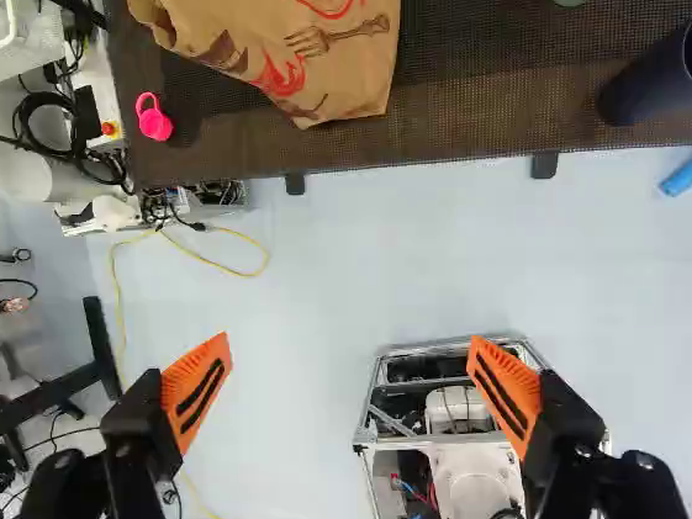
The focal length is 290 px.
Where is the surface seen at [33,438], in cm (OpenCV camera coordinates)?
(-212.8, 121.4, 187.1)

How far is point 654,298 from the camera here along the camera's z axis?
999mm

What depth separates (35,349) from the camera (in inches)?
69.48

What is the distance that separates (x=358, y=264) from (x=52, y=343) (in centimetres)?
193.9

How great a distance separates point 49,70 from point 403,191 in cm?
111.2

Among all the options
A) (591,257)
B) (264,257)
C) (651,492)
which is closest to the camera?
(651,492)

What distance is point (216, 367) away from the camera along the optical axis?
0.506 ft

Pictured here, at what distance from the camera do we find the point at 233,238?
4.473ft

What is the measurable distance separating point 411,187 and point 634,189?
2.448 feet

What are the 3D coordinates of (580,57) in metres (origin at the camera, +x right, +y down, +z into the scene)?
(0.343, -0.296, 0.432)

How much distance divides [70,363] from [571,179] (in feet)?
8.796

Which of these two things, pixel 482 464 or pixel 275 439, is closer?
pixel 482 464

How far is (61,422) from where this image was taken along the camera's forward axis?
177.5 cm

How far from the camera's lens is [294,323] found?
1.355 meters

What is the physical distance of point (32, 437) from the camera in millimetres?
1872

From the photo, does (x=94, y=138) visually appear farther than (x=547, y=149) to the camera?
Yes

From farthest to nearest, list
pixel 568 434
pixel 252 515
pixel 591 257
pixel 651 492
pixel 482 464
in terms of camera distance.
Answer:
pixel 252 515
pixel 591 257
pixel 482 464
pixel 568 434
pixel 651 492

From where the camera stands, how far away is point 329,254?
4.157 ft

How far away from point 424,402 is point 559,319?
2.139 feet

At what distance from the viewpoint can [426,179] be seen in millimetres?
1131

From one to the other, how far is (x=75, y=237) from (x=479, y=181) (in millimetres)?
1988

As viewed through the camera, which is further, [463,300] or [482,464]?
[463,300]

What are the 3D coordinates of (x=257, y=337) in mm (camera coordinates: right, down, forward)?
(-430, 382, 1413)
